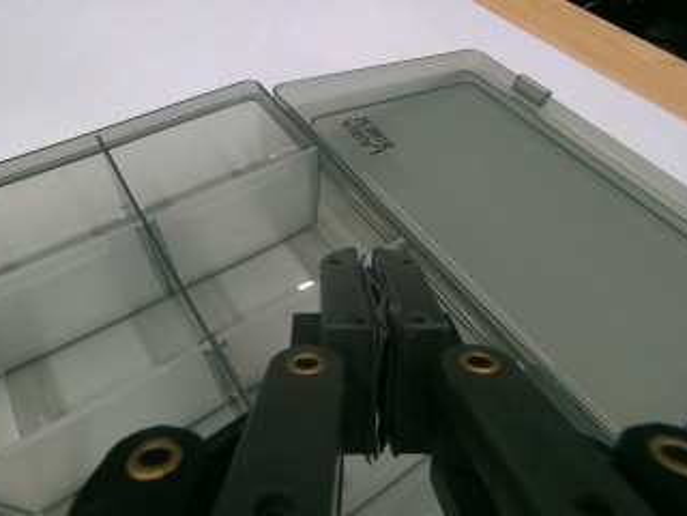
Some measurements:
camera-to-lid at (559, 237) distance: 0.202 m
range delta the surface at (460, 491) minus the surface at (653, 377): -0.099 m
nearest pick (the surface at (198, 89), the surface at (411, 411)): the surface at (411, 411)
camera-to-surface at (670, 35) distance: 1.542 m
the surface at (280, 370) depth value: 0.068 m
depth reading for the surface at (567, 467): 0.052 m
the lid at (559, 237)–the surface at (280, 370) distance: 0.169 m
